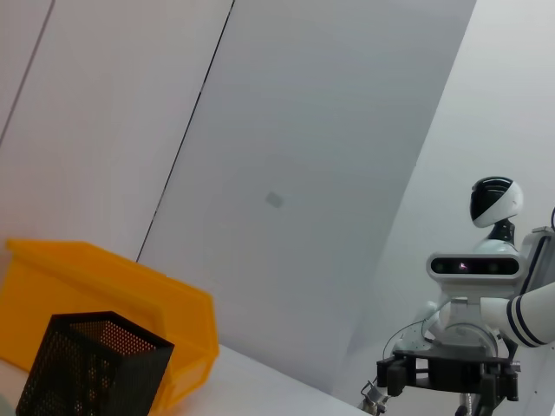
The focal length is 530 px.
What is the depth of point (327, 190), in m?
0.881
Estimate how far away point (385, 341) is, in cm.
222.5
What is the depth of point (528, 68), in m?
2.291
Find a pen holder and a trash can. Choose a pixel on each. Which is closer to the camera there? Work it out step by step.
Pen holder: pixel (92, 368), depth ≈ 37.9 cm
Trash can: pixel (114, 295), depth ≈ 50.8 cm
Depths: 37.9 < 50.8
Closer: pen holder
